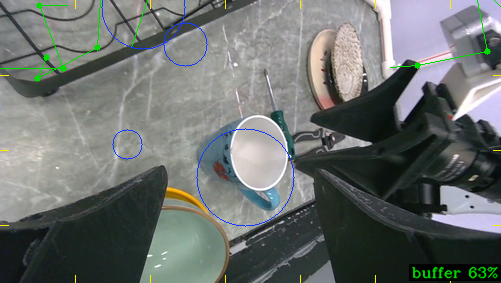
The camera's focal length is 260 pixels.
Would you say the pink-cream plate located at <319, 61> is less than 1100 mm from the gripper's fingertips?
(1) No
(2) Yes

(2) Yes

